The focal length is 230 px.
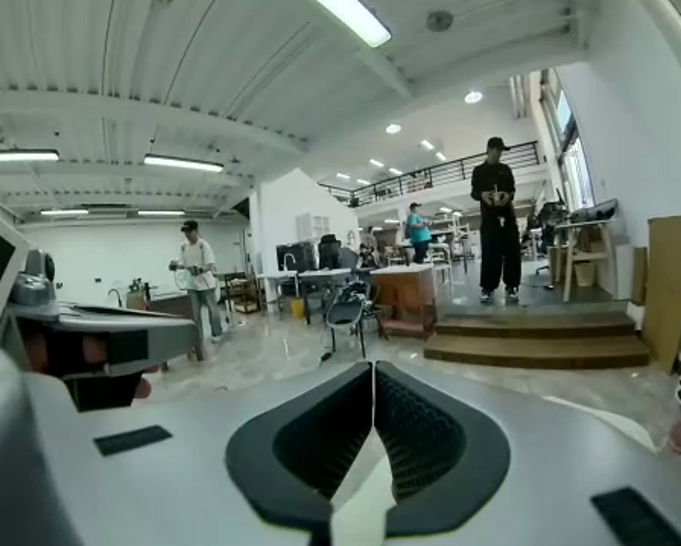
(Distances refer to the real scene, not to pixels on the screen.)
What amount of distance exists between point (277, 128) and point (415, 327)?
3.164 meters

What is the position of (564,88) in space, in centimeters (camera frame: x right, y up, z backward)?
(307.5, 254.3, -170.4)

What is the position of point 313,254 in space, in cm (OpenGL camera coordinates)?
(-56.6, 38.0, -487.9)

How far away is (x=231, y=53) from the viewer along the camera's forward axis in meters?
1.453

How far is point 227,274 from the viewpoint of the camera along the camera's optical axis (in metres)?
5.031

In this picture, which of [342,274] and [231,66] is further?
[342,274]

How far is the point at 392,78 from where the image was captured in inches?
68.34

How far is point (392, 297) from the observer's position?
236.7 cm

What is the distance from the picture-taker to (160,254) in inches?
200.46

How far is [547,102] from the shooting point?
342.4cm

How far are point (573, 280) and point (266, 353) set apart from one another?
3820 mm

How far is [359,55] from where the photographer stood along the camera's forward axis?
144.3 cm

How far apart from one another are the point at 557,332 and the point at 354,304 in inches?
71.09

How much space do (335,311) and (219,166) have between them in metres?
2.836

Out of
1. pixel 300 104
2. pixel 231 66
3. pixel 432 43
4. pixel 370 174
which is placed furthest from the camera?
pixel 370 174

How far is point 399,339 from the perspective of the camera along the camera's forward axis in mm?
2401

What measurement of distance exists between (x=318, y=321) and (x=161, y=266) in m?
4.460

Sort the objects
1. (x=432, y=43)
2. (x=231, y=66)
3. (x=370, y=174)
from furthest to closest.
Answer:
1. (x=370, y=174)
2. (x=231, y=66)
3. (x=432, y=43)

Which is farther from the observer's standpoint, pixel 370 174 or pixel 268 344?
pixel 370 174

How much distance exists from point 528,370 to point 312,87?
3.344 metres

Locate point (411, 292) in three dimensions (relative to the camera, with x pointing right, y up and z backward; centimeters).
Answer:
(70.5, -20.7, -224.9)

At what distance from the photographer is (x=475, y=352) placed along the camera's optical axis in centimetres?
163.0

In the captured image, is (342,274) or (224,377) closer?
(224,377)
